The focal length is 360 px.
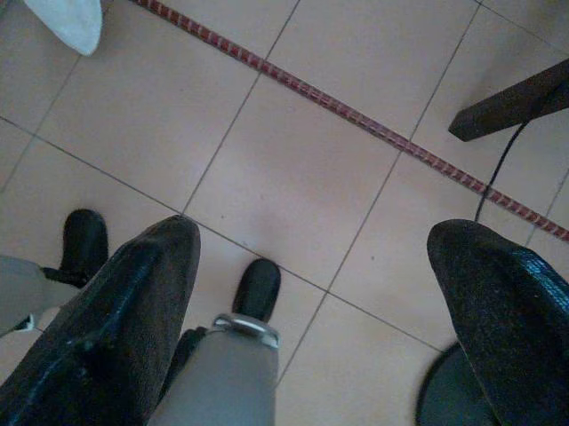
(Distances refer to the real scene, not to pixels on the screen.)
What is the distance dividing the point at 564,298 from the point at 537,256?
11mm

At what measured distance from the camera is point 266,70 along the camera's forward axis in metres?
0.664

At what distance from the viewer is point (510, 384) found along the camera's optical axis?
68 mm

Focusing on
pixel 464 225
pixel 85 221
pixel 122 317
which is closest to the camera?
pixel 122 317

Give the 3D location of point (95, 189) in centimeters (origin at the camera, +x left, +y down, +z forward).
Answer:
(34.3, -3.5, 65.2)

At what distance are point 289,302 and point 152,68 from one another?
499mm

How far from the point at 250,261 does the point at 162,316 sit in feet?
1.952

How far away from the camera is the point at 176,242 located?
8.3 cm

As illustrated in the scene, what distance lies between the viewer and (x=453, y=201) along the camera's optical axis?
681 millimetres

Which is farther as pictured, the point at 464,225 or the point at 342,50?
the point at 342,50

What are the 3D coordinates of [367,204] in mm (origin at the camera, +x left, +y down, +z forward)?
(-157, -7, 673)

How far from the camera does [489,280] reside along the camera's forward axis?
0.073 meters

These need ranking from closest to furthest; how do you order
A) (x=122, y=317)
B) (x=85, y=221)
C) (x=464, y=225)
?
(x=122, y=317) → (x=464, y=225) → (x=85, y=221)

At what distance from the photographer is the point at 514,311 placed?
0.066 meters

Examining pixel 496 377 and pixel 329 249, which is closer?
pixel 496 377

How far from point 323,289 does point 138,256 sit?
0.623 m

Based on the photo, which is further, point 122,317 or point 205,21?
point 205,21

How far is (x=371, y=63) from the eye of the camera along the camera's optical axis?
67.4 centimetres

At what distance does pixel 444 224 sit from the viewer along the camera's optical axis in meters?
0.097

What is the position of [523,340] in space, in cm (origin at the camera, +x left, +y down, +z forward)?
(-4.3, 2.4, 6.4)

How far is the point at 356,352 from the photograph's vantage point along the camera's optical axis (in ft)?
2.196

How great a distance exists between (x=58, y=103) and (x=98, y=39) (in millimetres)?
144

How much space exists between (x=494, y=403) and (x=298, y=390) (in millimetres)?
661
